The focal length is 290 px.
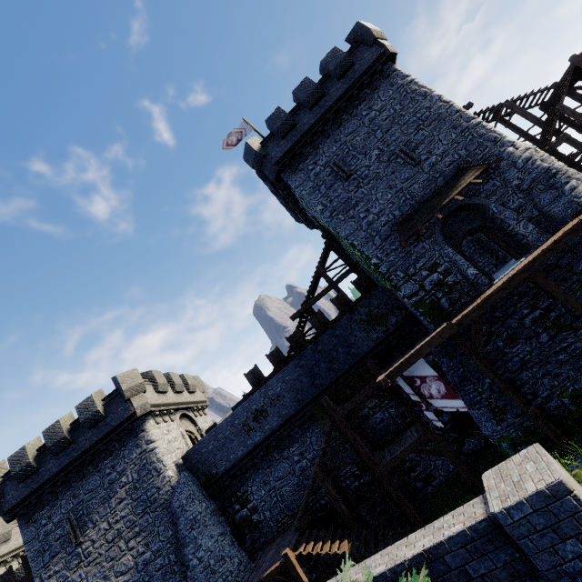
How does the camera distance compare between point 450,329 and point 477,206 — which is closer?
point 450,329

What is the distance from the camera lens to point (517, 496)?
3.80 m

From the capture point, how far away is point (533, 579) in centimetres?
375

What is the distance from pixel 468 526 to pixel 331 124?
817 inches

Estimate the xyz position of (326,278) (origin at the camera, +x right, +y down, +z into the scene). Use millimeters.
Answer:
(2615, -894, 21188)

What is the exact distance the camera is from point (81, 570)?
55.7ft

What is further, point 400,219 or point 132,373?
point 132,373

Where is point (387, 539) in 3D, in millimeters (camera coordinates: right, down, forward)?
(4173, 10717, 12539)

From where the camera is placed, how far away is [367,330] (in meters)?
18.2

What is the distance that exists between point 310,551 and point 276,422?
22.5ft

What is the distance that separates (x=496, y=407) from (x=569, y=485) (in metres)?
11.1

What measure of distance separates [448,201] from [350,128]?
7.95 metres

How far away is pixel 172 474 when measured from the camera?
1809 centimetres

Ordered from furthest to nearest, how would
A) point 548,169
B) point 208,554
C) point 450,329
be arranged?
1. point 208,554
2. point 548,169
3. point 450,329

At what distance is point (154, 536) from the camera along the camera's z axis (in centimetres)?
1705

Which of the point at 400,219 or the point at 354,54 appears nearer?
the point at 400,219

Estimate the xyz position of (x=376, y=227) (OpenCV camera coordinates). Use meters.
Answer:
(5.00, -3.72, 17.12)

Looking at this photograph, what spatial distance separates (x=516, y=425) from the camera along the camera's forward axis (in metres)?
12.3

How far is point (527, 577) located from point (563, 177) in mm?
17274

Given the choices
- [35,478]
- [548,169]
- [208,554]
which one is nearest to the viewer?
[548,169]

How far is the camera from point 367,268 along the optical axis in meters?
18.2

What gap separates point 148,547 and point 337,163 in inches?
1008

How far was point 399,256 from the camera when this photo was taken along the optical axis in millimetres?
16422
